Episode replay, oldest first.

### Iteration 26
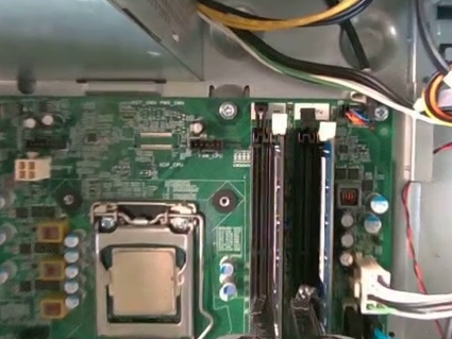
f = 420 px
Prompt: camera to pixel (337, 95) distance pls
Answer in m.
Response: 0.20 metres

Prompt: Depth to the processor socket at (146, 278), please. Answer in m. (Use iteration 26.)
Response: 0.21 metres


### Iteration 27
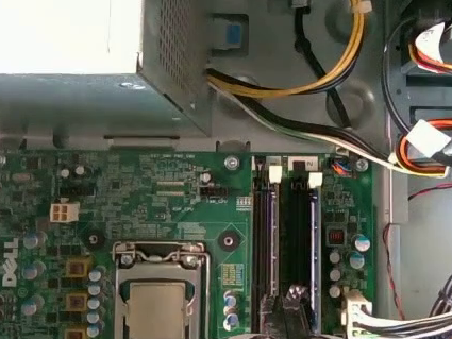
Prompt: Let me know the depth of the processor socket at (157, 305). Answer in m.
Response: 0.23 metres

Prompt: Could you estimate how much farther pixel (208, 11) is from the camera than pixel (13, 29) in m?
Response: 0.13 metres

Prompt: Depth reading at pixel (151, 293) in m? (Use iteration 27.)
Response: 0.23 metres

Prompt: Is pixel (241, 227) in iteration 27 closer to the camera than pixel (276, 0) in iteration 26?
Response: no


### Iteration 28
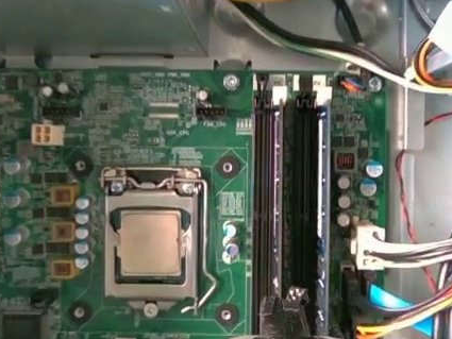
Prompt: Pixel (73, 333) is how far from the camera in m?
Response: 0.23 metres

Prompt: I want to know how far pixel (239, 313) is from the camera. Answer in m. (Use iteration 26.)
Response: 0.21 metres

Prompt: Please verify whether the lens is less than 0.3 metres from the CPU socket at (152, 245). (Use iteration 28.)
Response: yes

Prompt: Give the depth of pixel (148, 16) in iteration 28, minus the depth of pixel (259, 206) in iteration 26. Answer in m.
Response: -0.04 metres

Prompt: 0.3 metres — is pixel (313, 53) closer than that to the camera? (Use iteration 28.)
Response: yes

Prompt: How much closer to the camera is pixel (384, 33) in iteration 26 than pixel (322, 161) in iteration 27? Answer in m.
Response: 0.03 metres

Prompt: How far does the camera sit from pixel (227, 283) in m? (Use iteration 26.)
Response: 0.21 metres

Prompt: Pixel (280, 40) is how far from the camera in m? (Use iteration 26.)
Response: 0.21 metres

